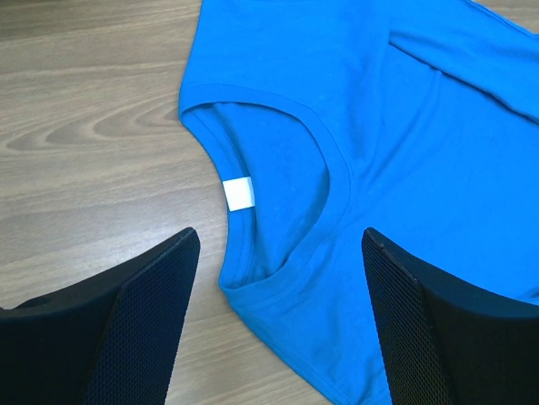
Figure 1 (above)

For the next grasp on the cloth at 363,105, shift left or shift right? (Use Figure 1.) right
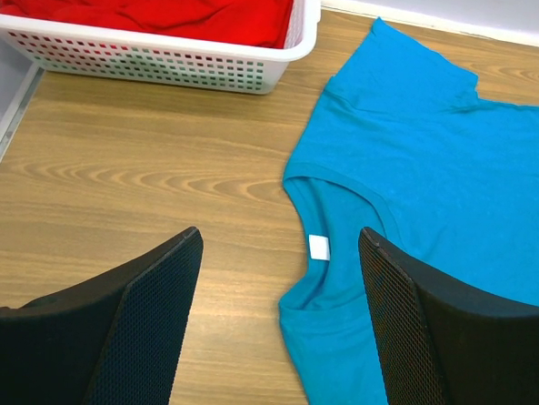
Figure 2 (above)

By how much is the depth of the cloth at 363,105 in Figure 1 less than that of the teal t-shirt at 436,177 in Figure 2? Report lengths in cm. 9.4 cm
